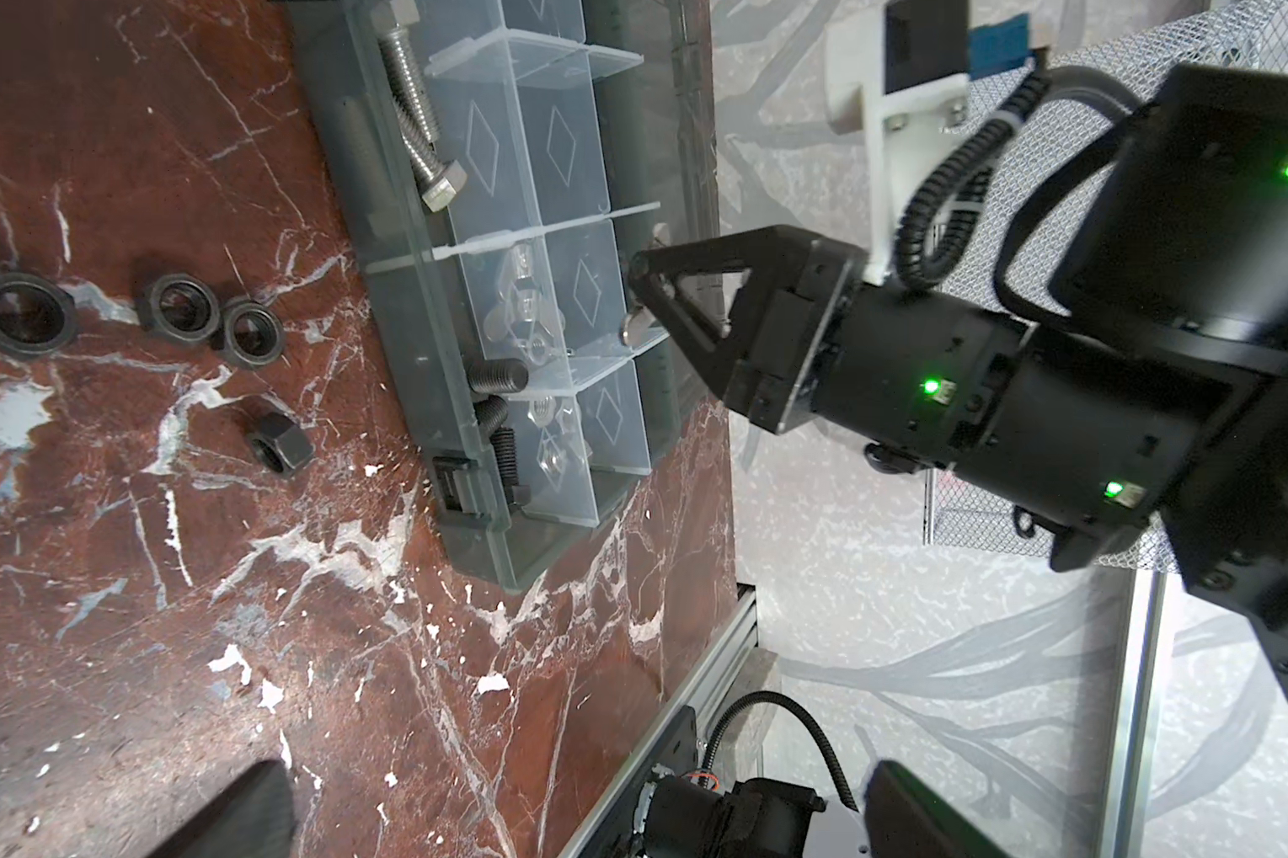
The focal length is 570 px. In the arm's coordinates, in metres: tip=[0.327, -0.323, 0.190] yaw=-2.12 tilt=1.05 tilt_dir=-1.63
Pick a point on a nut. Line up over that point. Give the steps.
Nut: pixel (280, 444)
Going straight down, the gripper lands at: (149, 620)
Gap right in the image ≈ 0.035 m
Gap up in the image ≈ 0.056 m
Image right, in the arm's axes = (cos(yaw), sin(yaw)) = (cos(-2.12), sin(-2.12)) = (-0.522, -0.853)
Image up, in the arm's axes = (-sin(yaw), cos(yaw)) = (0.853, -0.522)
Move = gap right * image right + gap up * image up = 0.035 * (-0.522, -0.853) + 0.056 * (0.853, -0.522) = (0.029, -0.059) m
Goal = tip + move = (0.327, -0.323) + (0.029, -0.059) = (0.356, -0.382) m
Length of the move = sqrt(0.029^2 + (-0.059)^2) = 0.066 m
Already lined up (within 0.02 m)? 0.066 >= 0.02, so no
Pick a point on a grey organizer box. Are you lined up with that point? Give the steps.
Grey organizer box: pixel (494, 279)
Going straight down, the gripper lands at: (149, 620)
Gap right in the image ≈ 0.139 m
Gap up in the image ≈ 0.132 m
Image right, in the arm's axes = (cos(yaw), sin(yaw)) = (cos(-2.12), sin(-2.12)) = (-0.522, -0.853)
Image up, in the arm's axes = (-sin(yaw), cos(yaw)) = (0.853, -0.522)
Move = gap right * image right + gap up * image up = 0.139 * (-0.522, -0.853) + 0.132 * (0.853, -0.522) = (0.040, -0.187) m
Goal = tip + move = (0.327, -0.323) + (0.040, -0.187) = (0.367, -0.510) m
Length of the move = sqrt(0.040^2 + (-0.187)^2) = 0.191 m
Lined up (within 0.02 m)? 0.191 >= 0.02, so no
